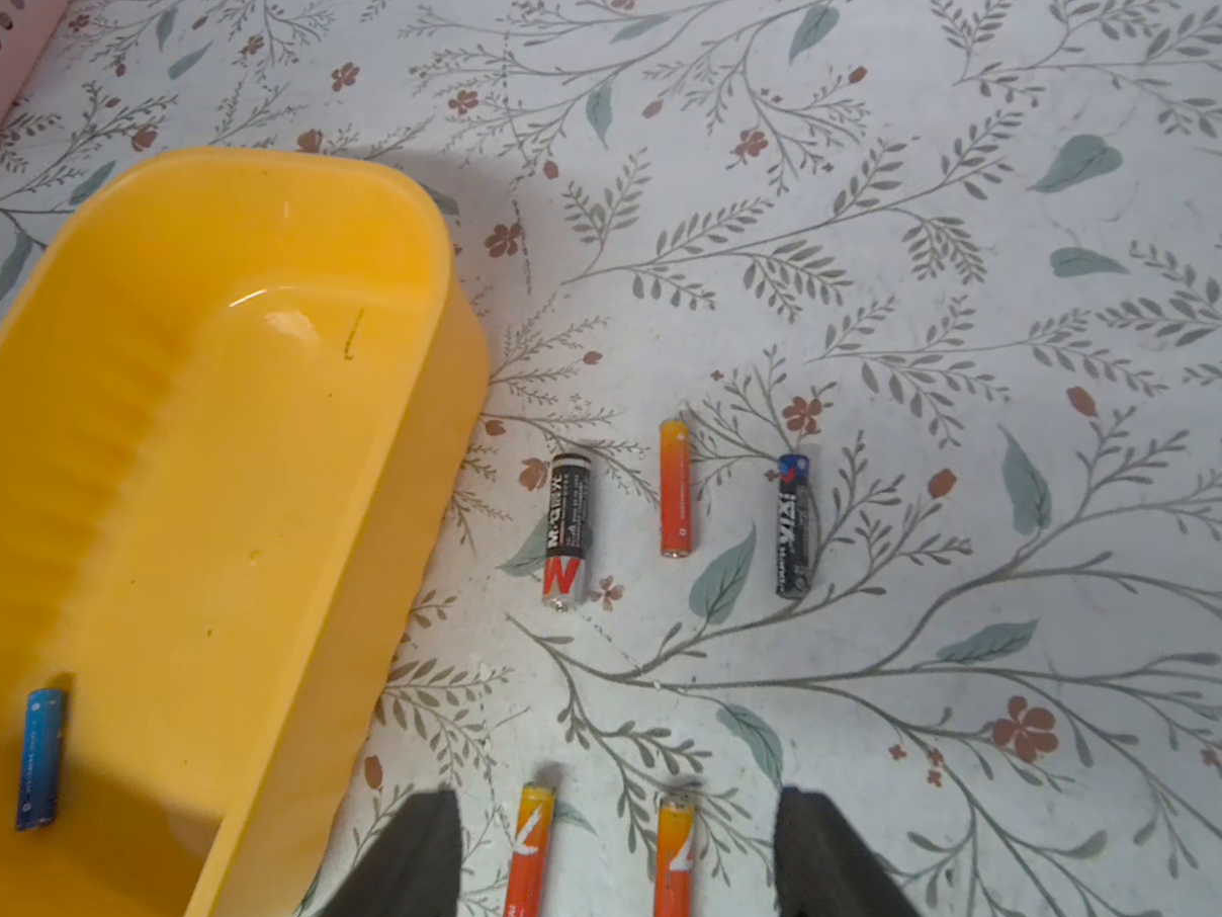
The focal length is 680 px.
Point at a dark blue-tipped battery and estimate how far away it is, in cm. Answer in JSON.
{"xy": [796, 525], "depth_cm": 21.2}
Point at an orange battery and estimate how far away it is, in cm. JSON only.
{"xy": [673, 488], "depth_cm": 22.6}
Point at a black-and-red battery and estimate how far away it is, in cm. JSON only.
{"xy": [564, 529], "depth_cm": 22.4}
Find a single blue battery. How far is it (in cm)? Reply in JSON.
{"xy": [40, 756], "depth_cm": 24.0}
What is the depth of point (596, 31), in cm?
32.0
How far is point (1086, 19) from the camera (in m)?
0.265
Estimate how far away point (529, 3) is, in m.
0.337
